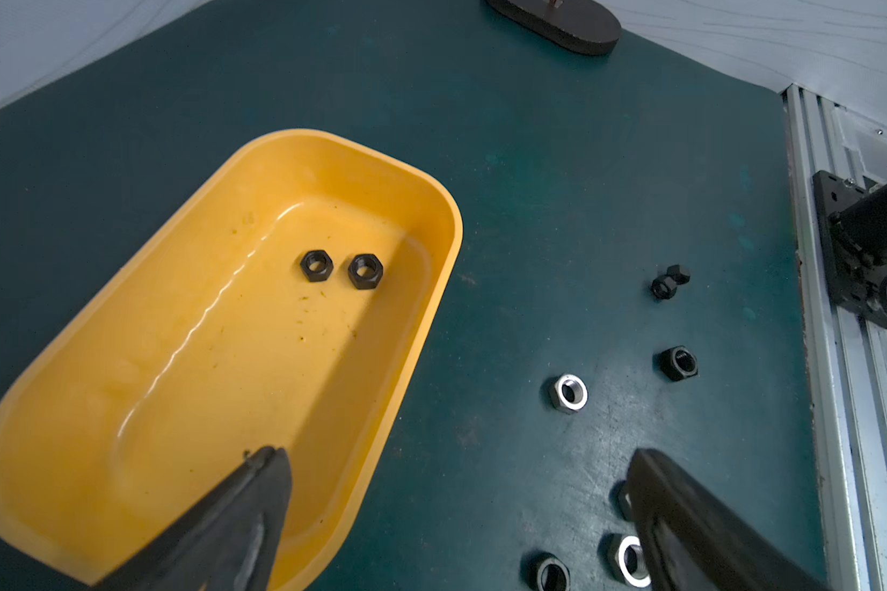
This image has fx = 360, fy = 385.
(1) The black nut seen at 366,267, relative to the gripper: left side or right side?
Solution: left
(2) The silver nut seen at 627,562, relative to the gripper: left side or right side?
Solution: right
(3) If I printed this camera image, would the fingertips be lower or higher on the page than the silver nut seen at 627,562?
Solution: higher
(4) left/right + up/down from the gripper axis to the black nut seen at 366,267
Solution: left by 74 millimetres / down by 44 millimetres
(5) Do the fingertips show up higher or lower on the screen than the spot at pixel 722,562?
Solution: higher
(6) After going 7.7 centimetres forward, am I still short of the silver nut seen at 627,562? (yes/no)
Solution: no
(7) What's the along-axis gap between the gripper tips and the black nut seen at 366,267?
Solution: 194 millimetres
